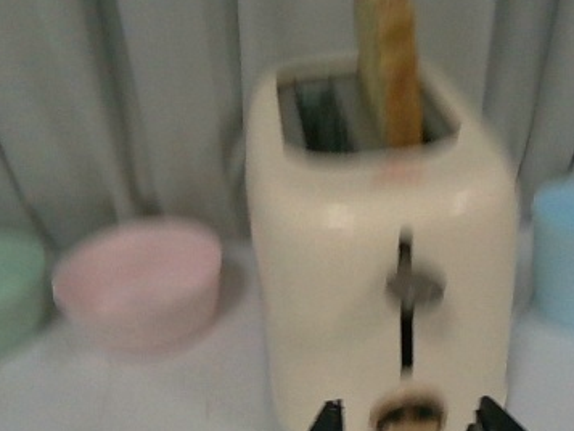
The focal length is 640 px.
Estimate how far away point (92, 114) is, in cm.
44.8
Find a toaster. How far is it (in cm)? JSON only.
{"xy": [386, 245], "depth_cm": 26.8}
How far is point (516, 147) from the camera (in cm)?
48.4
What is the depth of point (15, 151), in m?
0.48
